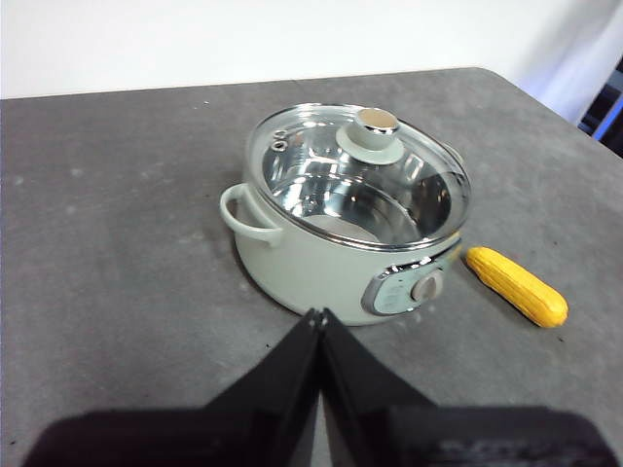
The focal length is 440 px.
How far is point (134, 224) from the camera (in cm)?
52.8
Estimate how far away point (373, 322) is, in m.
0.46
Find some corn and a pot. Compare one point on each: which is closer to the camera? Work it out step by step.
Corn: pixel (516, 284), depth ≈ 52.9 cm
Pot: pixel (321, 264), depth ≈ 39.7 cm
Compare the depths: 39.7 < 52.9
Closer: pot
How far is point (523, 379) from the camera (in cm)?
47.6
